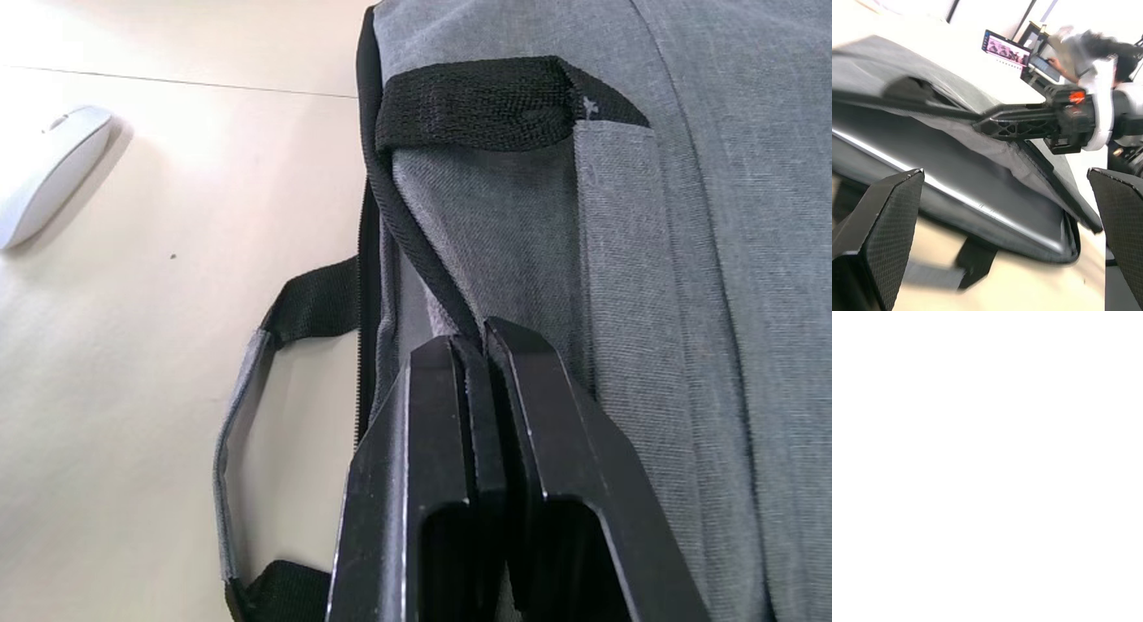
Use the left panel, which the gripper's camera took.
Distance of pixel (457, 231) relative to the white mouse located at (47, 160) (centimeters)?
Somewhere around 30.3 cm.
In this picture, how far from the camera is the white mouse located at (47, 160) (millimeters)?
The camera is 300 mm from the white mouse located at (47, 160).
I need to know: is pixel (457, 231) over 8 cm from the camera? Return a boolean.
true
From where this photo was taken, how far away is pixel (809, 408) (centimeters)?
Pixel (809, 408) sits about 9.6 cm away.
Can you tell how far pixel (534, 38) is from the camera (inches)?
Around 5.7 in.
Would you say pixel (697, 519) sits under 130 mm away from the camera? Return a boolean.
true
